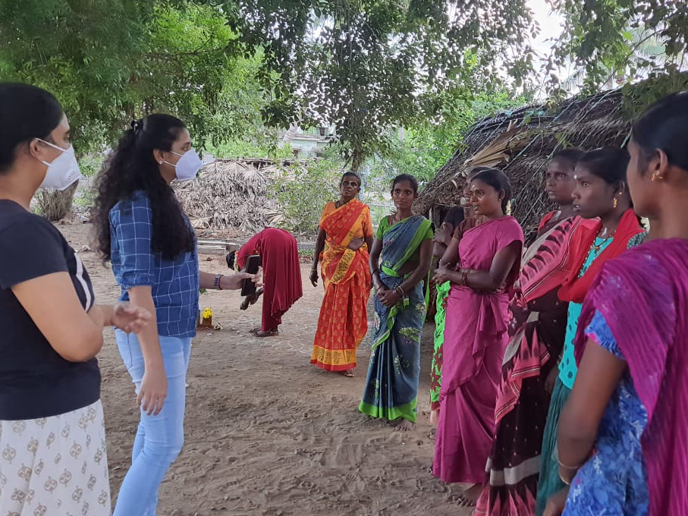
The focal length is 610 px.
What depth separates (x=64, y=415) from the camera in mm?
1672

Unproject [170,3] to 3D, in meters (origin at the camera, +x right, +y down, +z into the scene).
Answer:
(-1.31, -1.92, 4.54)

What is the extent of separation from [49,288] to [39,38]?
3.07 m

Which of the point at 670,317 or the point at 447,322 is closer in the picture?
the point at 670,317

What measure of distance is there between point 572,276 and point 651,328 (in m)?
1.29

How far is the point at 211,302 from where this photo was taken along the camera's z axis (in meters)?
9.14

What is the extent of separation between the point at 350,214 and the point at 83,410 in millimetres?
4248

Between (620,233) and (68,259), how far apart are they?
1.92 m

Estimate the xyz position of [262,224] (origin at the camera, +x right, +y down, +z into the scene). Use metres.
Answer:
(-2.23, -0.93, 16.57)

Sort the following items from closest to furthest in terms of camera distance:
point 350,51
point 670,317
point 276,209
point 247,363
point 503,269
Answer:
point 670,317 < point 503,269 < point 350,51 < point 247,363 < point 276,209

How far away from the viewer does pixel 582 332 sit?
1364mm

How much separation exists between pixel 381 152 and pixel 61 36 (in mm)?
3030

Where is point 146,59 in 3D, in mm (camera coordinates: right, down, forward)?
(-2250, -2258, 6881)

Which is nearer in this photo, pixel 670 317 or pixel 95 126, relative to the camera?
pixel 670 317

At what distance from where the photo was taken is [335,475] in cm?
373

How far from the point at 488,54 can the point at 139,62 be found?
3123 mm

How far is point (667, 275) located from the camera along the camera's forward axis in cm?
123

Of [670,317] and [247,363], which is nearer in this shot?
[670,317]

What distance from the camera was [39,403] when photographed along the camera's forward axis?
162cm

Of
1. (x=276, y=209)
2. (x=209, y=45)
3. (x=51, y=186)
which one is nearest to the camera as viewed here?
(x=51, y=186)

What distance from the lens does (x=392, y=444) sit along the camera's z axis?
4218mm

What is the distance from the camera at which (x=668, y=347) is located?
1.24 m

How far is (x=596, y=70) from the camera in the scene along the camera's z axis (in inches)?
157
